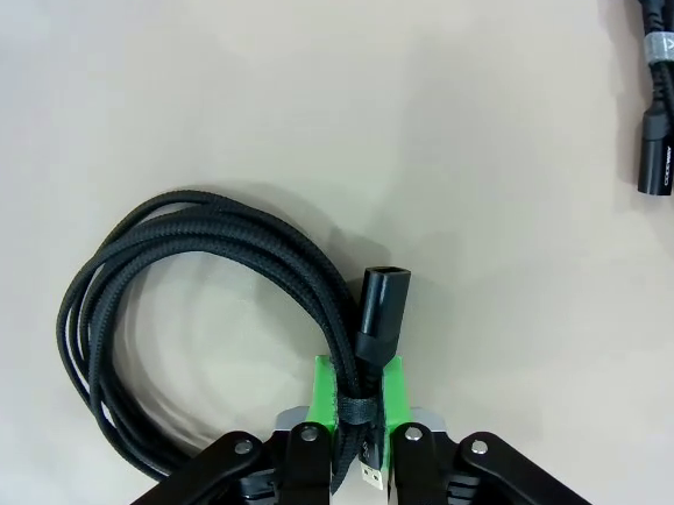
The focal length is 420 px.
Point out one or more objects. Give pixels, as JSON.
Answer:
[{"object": "braided cable", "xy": [198, 270]}, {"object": "grey band", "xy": [666, 48]}]

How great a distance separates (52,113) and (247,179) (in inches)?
3.71

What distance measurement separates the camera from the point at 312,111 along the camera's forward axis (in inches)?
5.31

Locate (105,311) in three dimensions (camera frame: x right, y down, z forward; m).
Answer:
(-0.092, 0.023, 0.149)

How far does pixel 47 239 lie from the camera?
0.16 metres

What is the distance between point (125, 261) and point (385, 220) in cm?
9.6

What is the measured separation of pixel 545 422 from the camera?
0.531ft

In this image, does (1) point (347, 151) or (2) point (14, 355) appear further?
(2) point (14, 355)

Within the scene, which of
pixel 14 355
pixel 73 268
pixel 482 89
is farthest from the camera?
pixel 14 355

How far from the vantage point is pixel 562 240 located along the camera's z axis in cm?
13.9

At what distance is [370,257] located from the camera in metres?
0.15

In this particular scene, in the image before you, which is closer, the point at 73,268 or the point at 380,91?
the point at 380,91

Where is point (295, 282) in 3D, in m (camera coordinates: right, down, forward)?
(-0.014, 0.010, 0.135)

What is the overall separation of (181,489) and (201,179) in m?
0.10

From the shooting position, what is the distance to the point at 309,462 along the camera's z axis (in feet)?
0.29

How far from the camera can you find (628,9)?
11.0 centimetres

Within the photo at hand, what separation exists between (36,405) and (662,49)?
1.129ft

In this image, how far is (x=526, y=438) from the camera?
16.5 cm
